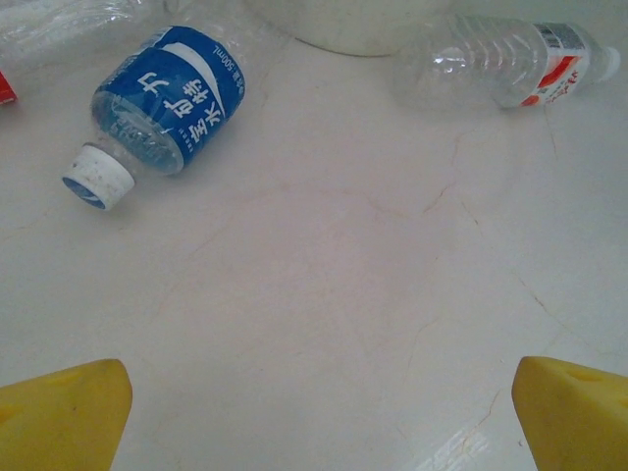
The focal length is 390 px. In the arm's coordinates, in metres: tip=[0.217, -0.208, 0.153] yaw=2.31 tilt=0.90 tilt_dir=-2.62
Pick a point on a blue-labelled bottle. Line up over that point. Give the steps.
Blue-labelled bottle: at (167, 98)
Going straight down, the gripper lands at: (255, 395)
Error right in the image ≈ -0.062 m
Error up in the image ≈ 0.139 m
Image right, in the arm's axes = (cos(yaw), sin(yaw)) = (cos(2.31), sin(2.31)) = (-0.674, 0.739)
Image up, in the arm's axes = (-sin(yaw), cos(yaw)) = (-0.739, -0.674)
Move = error right × image right + error up × image up = -0.062 × (-0.674, 0.739) + 0.139 × (-0.739, -0.674) = (-0.061, -0.140) m
Target = tip + move = (0.217, -0.208) + (-0.061, -0.140) = (0.156, -0.348) m
Length of the move = √((-0.061)² + (-0.140)²) = 0.153 m
Already lined up (within 0.02 m)? 0.153 ≥ 0.02, so no
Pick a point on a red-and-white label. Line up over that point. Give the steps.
Red-and-white label: at (561, 71)
Going straight down, the gripper lands at: (255, 395)
Error right in the image ≈ 0.231 m
Error up in the image ≈ 0.246 m
Image right, in the arm's axes = (cos(yaw), sin(yaw)) = (cos(2.31), sin(2.31)) = (-0.674, 0.739)
Image up, in the arm's axes = (-sin(yaw), cos(yaw)) = (-0.739, -0.674)
Move = error right × image right + error up × image up = 0.231 × (-0.674, 0.739) + 0.246 × (-0.739, -0.674) = (-0.337, 0.005) m
Target = tip + move = (0.217, -0.208) + (-0.337, 0.005) = (-0.120, -0.203) m
Length of the move = √((-0.337)² + 0.005²) = 0.337 m
Already lined up (within 0.02 m)? 0.337 ≥ 0.02, so no
